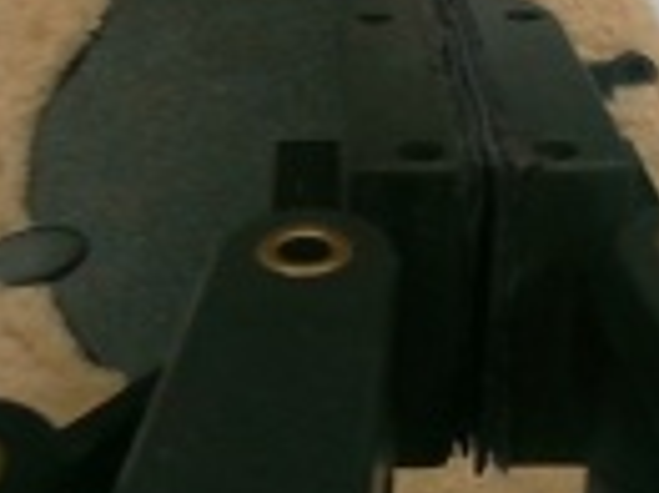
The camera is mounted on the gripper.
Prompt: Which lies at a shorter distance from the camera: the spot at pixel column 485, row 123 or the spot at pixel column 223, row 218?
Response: spot at pixel column 485, row 123

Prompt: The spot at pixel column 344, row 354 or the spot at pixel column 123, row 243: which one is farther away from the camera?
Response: spot at pixel column 123, row 243

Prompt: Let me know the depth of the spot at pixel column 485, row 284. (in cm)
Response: 9

